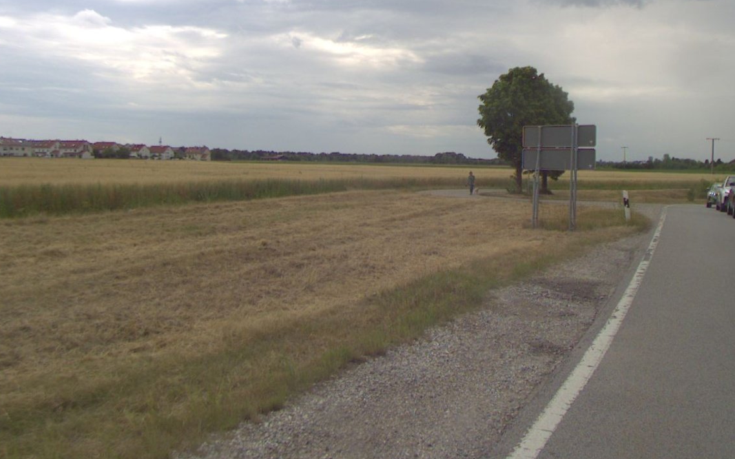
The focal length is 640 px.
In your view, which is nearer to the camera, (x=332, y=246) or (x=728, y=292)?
(x=728, y=292)

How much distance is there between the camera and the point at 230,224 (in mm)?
16919

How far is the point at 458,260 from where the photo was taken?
11.4 metres

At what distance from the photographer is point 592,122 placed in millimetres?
17863

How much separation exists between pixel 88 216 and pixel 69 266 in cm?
849

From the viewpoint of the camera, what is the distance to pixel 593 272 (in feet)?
32.0

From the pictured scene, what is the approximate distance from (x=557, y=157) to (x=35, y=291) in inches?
570

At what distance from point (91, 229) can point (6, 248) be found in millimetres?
2848

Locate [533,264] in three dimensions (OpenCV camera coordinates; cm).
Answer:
(257, 51, 1003)

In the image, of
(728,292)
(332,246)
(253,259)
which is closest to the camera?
(728,292)

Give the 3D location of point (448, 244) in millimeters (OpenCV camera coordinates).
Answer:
(1676, 303, 13332)

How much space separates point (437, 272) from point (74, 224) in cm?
1018

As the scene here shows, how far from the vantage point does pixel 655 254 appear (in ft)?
38.3

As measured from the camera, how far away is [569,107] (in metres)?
48.5

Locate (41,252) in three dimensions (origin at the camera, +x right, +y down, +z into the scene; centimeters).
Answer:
(-571, 39, 1127)

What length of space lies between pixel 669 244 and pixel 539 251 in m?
3.51

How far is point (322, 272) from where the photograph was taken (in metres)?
9.57

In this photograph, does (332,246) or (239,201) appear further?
(239,201)

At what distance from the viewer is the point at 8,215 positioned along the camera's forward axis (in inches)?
685

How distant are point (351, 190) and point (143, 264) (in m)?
26.3

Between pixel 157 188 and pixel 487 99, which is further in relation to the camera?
pixel 487 99

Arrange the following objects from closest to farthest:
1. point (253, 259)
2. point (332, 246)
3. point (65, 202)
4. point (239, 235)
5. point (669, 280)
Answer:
point (669, 280)
point (253, 259)
point (332, 246)
point (239, 235)
point (65, 202)

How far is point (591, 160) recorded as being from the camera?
59.1 feet
